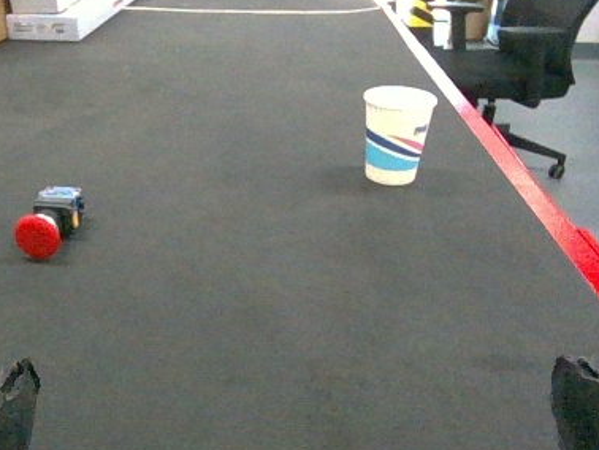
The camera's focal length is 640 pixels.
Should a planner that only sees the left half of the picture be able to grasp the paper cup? No
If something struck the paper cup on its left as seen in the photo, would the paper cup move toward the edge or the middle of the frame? The edge
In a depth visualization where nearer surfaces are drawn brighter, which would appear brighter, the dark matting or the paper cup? The dark matting
